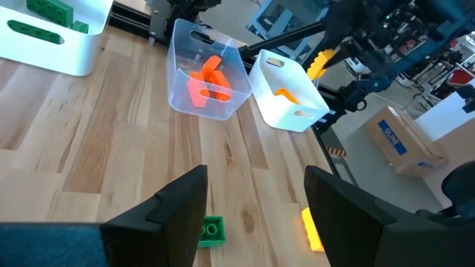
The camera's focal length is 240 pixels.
Measured at the fingertips, my distance to the green brick at <213, 234> is 21 centimeters.
